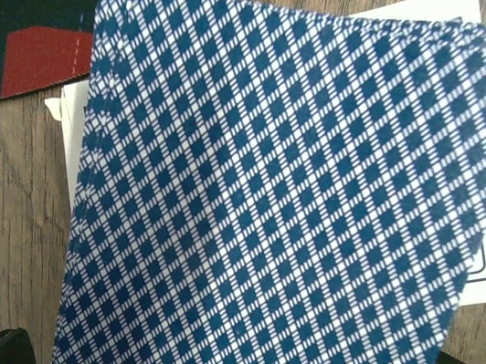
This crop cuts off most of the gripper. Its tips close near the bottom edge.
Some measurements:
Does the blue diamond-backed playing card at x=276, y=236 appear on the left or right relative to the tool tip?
right
